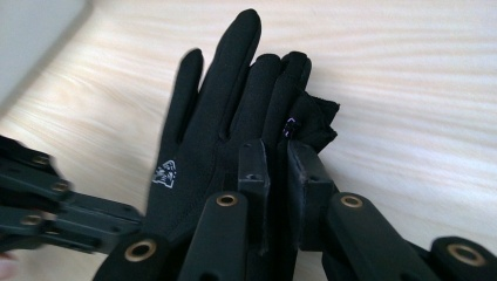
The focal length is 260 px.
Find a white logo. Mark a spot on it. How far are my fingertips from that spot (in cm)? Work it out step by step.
Where the fingertips would meet: pixel (268, 155), depth ≈ 11.2 cm
White logo: pixel (164, 177), depth ≈ 12.5 cm
Ahead = object depth − fingertip depth = 12.5 − 11.2 = 1.3 cm
Right of the fingertips ≈ -5.0 cm
Down from the fingertips ≈ 1.2 cm
Total distance = √(ahead² + right² + down²) = √(1.3² + (-5.0)² + 1.2²) = 5.3 cm
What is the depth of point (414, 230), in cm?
12.8
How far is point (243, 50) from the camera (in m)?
0.14
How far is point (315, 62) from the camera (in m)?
0.19
